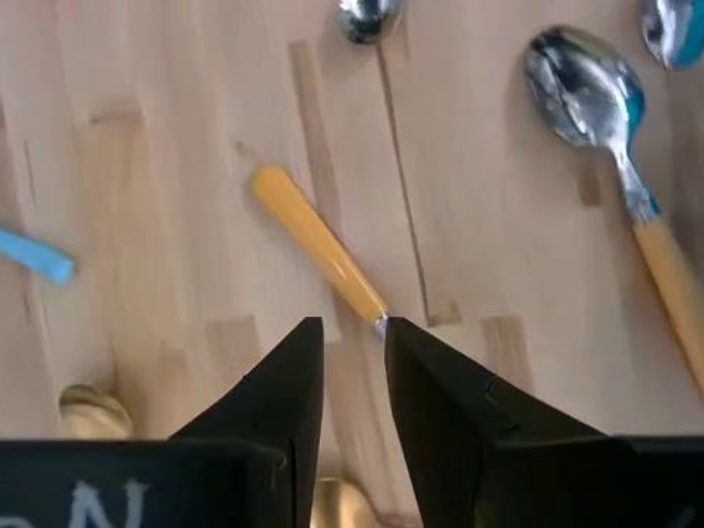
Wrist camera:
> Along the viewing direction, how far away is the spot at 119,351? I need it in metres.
about 0.263 metres
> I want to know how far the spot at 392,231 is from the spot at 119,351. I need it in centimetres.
about 16.8 centimetres
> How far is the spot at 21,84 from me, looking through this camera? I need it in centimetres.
about 26.4 centimetres
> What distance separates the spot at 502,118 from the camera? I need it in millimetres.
about 228 millimetres
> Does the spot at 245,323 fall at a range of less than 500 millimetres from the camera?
yep
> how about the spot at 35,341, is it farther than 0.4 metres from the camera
nope
